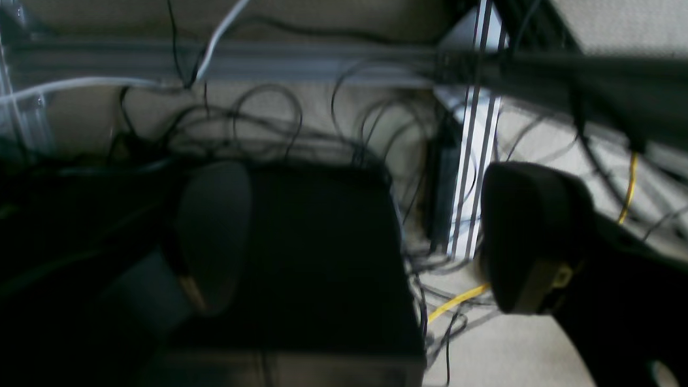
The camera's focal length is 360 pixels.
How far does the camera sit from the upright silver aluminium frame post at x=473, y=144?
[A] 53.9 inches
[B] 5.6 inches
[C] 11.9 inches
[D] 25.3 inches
[D]
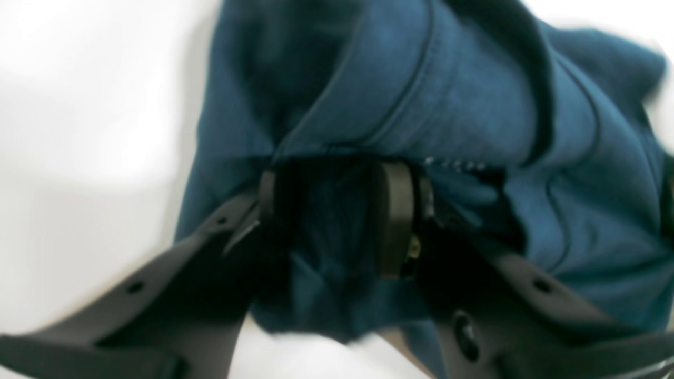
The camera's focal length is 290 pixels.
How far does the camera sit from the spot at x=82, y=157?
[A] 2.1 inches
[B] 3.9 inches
[B]
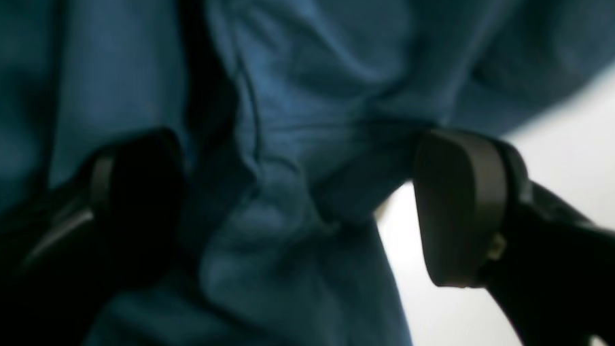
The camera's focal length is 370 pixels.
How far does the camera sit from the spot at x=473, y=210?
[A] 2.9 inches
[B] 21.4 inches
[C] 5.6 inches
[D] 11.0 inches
[A]
